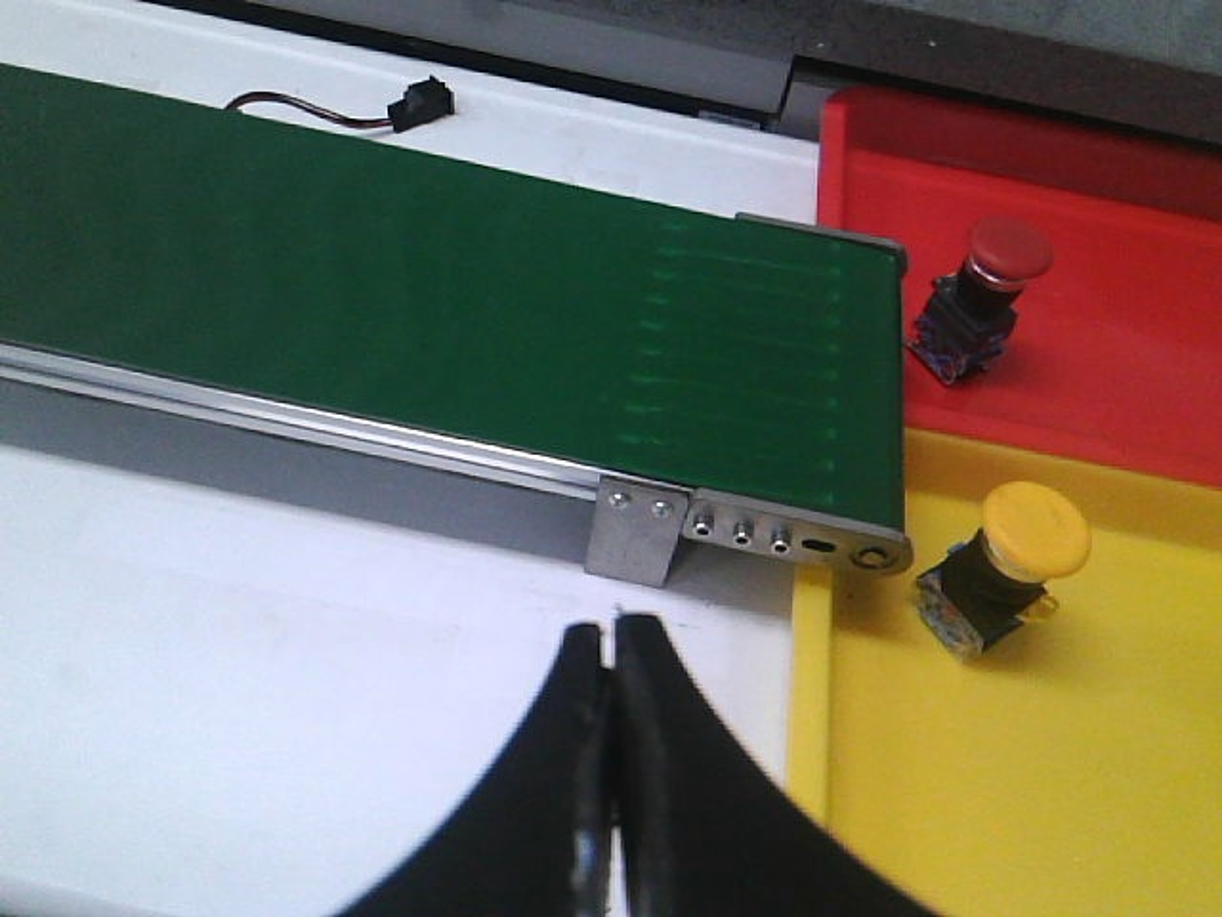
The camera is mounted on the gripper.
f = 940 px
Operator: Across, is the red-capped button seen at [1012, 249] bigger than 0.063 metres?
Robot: No
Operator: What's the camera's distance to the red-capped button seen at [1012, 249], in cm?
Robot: 41.4
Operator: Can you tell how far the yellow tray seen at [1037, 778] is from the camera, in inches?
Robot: 13.9
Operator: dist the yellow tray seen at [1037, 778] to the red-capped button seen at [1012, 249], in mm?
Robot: 219
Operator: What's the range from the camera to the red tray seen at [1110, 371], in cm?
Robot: 48.2
